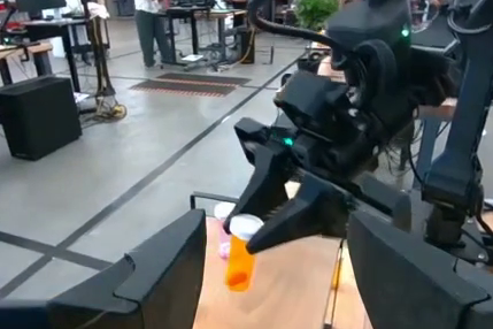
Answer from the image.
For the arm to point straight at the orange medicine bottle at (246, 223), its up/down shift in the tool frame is 9.5 cm down.
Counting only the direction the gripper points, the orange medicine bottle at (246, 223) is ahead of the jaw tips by 17.4 cm.
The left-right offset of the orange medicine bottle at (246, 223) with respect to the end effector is 1.4 cm left.
